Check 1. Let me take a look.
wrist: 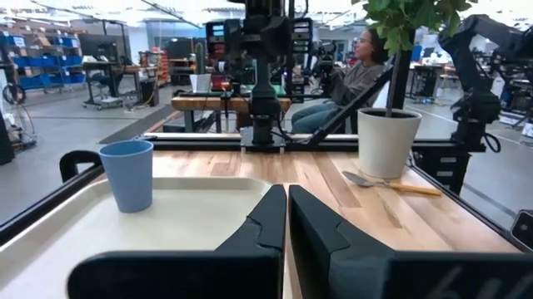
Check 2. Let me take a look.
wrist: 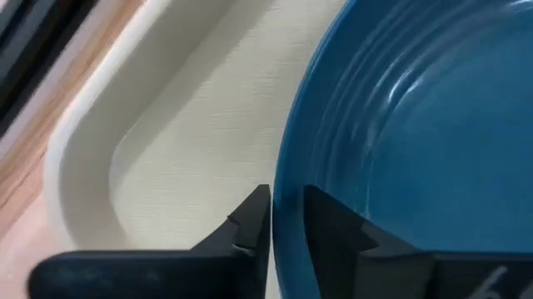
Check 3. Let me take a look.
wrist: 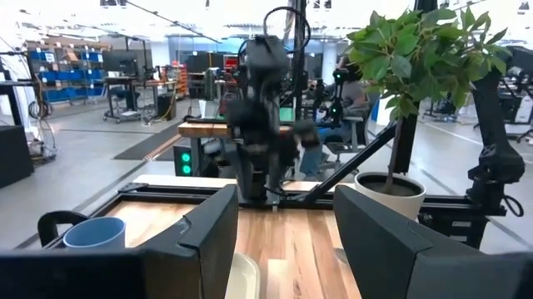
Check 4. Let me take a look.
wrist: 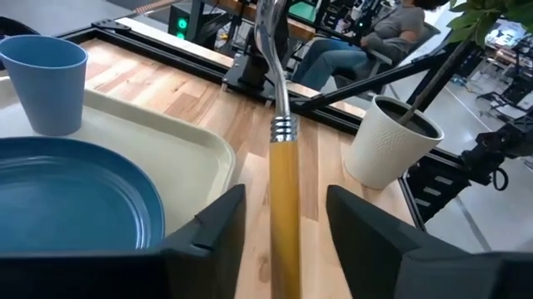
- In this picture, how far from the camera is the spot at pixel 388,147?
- About 1.5 ft.
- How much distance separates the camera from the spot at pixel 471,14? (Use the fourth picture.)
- About 1.2 ft.
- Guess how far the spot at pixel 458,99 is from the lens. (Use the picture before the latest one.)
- About 1.4 ft.
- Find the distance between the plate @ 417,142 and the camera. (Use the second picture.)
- About 0.4 ft.
